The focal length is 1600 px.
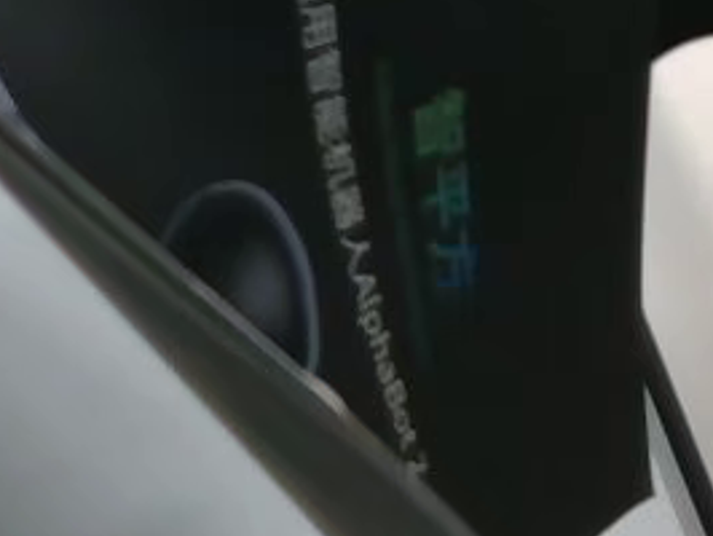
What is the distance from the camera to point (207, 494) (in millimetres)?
349

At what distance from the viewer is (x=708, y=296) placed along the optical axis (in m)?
1.531

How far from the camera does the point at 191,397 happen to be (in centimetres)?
36.1

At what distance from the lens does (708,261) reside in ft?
5.009

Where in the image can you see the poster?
[207,14]

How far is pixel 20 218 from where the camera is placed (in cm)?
30.5

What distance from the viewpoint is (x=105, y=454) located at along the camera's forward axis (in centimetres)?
30.5

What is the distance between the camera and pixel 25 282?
0.296 m
